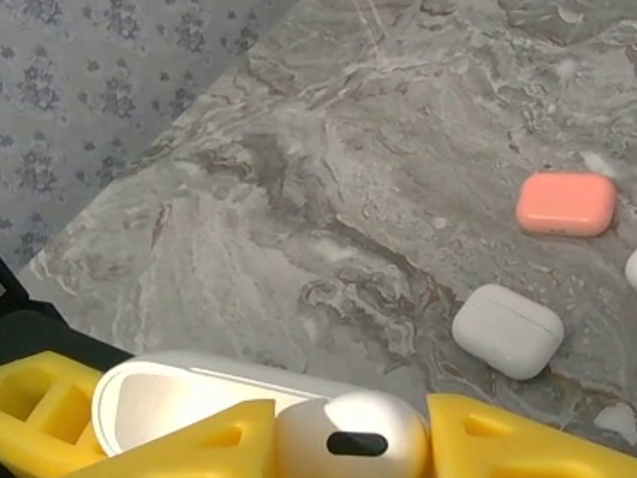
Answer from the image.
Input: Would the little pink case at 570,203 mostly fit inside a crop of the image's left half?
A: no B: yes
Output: A
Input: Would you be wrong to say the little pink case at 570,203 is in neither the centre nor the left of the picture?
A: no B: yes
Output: A
